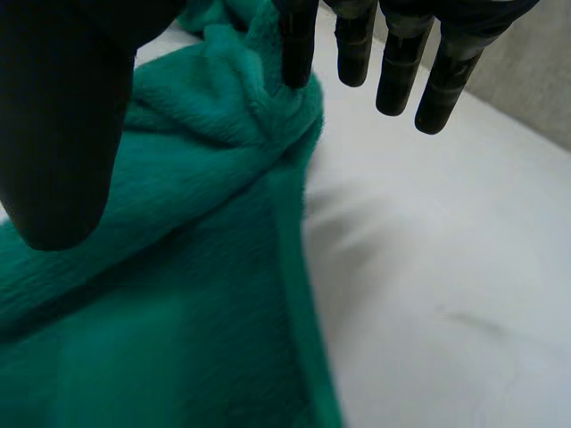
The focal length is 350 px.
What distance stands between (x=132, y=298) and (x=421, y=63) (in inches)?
27.40

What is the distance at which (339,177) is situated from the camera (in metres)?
0.280

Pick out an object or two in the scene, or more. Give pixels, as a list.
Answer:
- towel (178, 267)

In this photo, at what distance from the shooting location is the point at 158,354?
14.8 cm

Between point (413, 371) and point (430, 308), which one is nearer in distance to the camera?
point (413, 371)

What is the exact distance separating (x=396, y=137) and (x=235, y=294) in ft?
0.884

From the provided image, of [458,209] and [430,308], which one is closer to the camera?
[430,308]

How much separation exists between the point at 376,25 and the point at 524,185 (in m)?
0.490

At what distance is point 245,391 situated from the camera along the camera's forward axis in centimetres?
14.6

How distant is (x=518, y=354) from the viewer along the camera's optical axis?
20.2cm

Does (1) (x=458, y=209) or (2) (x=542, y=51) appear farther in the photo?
(2) (x=542, y=51)

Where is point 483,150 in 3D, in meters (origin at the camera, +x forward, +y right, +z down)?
(0.427, 0.246, -0.075)

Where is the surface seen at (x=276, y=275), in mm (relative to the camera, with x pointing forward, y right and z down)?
(187, -3, 34)

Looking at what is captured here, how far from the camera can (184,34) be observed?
40.4cm

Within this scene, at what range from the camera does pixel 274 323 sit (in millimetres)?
169

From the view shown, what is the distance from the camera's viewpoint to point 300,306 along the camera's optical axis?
0.588 feet

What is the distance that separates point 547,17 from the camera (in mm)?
530

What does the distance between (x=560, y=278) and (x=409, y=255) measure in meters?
0.139
